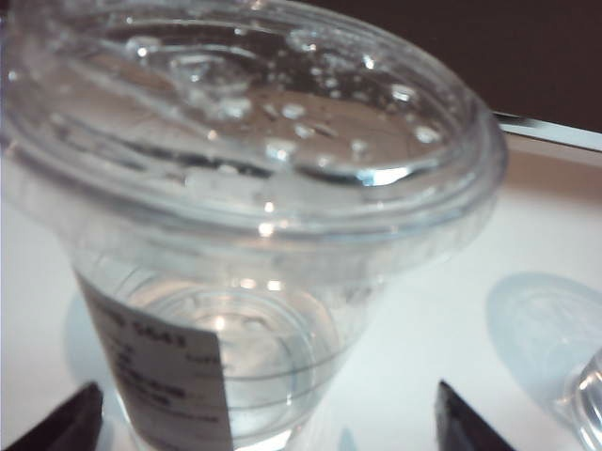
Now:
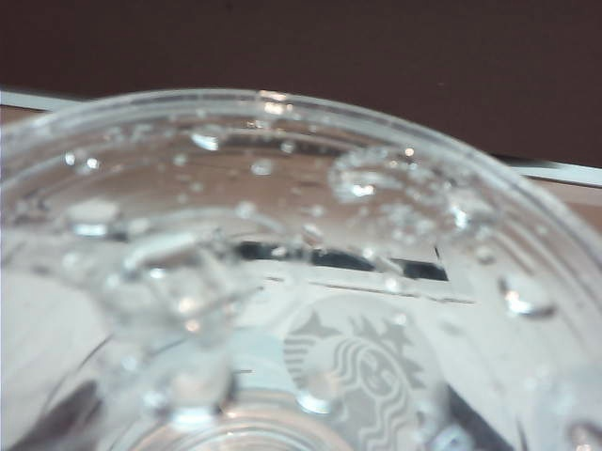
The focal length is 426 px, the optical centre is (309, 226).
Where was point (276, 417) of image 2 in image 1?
[282, 287]
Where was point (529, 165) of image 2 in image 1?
[508, 124]
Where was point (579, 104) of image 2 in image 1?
[556, 69]
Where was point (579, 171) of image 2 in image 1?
[553, 132]
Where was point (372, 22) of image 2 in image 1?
out of view
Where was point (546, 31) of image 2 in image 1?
out of view
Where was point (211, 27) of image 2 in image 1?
out of view
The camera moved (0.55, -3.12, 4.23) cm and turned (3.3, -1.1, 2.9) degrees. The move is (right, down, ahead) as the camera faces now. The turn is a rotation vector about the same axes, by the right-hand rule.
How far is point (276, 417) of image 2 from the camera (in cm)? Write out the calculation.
In image 1: (282, 287)
Lens distortion: small
Corrected for the turn = (282, 287) rotated by (-3.3, 1.1, -2.9) degrees = (294, 313)
Shift in y = 313 − 417 = -104 px
Pixels from centre = 313 − 226 = 87 px
Depth = (focal length × move down − pixels from centre × move ahead) ÷ shift = (426 × (-3.12) − 87 × 4.23) ÷ (-104) = (-1329.12 − 368.01) ÷ (-104) = -1697.13 ÷ (-104) = 16.3 cm
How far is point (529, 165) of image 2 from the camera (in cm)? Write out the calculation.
In image 1: (508, 124)
Lens distortion: small
Corrected for the turn = (508, 124) rotated by (-3.3, 1.1, -2.9) degrees = (511, 139)
Shift in y = 139 − 165 = -26 px
Pixels from centre = 139 − 226 = -87 px
Depth = (focal length × move down − pixels from centre × move ahead) ÷ shift = (426 × (-3.12) − (-87) × 4.23) ÷ (-26) = (-1329.12 − (-368.01)) ÷ (-26) = -961.11 ÷ (-26) = 37.0 cm
